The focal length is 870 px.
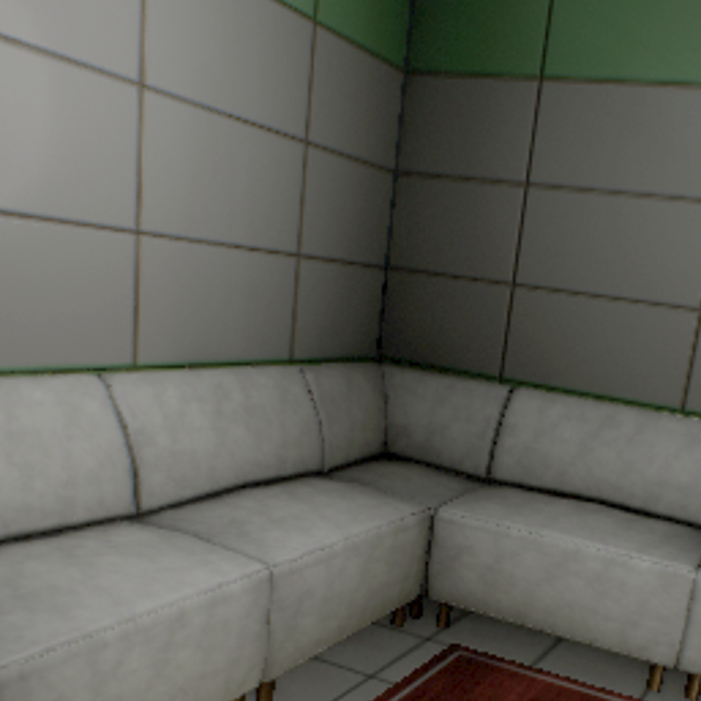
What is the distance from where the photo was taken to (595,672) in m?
3.57

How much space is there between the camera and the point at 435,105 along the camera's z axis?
4.94 m

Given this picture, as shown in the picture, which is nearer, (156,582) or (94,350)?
(156,582)

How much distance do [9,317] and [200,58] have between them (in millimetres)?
1288

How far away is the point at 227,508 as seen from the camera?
11.2 ft

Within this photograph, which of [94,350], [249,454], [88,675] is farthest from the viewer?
[249,454]

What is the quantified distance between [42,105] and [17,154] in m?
0.19

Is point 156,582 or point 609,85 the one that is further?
point 609,85

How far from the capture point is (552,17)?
181 inches

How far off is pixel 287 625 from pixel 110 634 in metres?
0.82

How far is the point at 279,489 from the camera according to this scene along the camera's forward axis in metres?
3.78

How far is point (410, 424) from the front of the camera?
471cm

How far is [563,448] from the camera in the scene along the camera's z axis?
4.25 m

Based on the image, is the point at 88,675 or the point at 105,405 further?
the point at 105,405

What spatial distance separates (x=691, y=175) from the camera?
4208 millimetres

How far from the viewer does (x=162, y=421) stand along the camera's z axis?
11.3ft

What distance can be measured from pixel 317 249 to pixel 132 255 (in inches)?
46.6

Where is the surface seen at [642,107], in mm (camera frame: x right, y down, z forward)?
(1422, -1128, 4341)

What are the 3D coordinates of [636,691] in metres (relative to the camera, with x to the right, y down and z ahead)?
(1.22, 1.45, 3.40)

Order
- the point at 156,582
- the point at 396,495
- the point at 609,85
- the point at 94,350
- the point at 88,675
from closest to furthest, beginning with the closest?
1. the point at 88,675
2. the point at 156,582
3. the point at 94,350
4. the point at 396,495
5. the point at 609,85

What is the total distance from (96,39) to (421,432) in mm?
2284

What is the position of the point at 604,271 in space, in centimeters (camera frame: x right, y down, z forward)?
(129, -38, 443)

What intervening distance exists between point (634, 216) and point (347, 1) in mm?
1657
